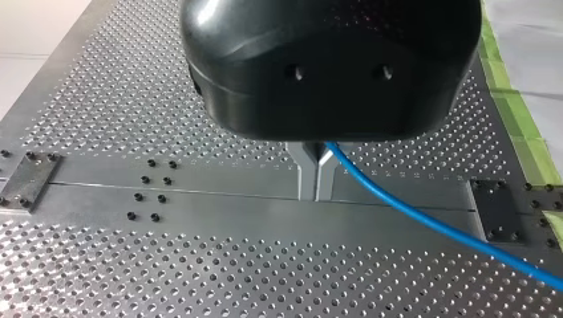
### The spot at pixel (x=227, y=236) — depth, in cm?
50.1cm.

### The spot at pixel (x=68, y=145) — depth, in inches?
23.4in.

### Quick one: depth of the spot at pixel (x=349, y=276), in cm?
47.0cm.

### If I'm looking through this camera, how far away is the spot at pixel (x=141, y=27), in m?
0.806m.

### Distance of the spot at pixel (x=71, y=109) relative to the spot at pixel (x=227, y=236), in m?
0.356m.

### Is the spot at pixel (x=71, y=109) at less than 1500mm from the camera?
Yes.

